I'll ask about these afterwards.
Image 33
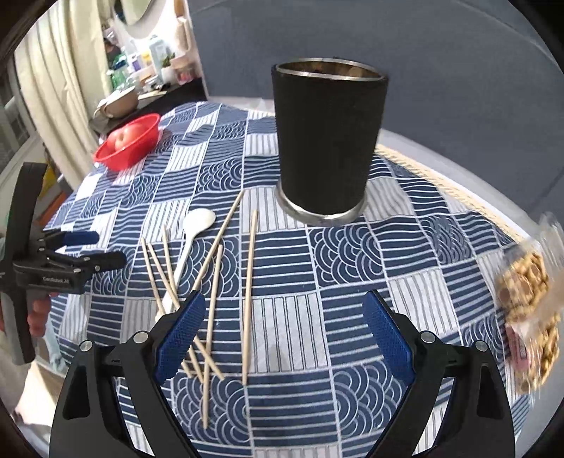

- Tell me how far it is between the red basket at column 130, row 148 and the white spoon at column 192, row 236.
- approximately 263mm
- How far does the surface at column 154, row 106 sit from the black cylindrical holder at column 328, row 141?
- approximately 587mm
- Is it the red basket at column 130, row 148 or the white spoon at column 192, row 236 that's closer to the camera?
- the white spoon
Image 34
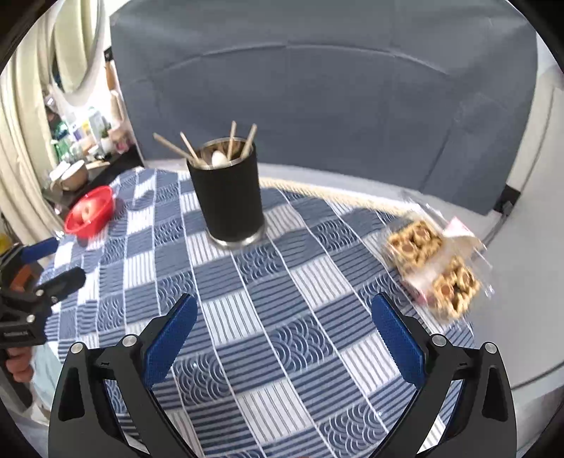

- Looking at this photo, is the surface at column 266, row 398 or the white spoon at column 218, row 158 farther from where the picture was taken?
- the white spoon at column 218, row 158
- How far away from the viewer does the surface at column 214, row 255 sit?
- approximately 368mm
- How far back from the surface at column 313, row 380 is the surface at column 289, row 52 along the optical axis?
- approximately 95mm
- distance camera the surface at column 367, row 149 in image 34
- approximately 439mm
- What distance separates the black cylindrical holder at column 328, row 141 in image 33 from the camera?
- approximately 165mm
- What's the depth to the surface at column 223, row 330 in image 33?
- approximately 183mm
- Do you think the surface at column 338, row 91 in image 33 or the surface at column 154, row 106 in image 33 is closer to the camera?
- the surface at column 338, row 91 in image 33
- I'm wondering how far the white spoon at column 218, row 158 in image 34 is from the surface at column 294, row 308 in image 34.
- approximately 240mm
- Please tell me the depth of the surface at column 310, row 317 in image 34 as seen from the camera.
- approximately 290mm
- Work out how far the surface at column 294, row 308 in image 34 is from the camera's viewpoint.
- approximately 300mm
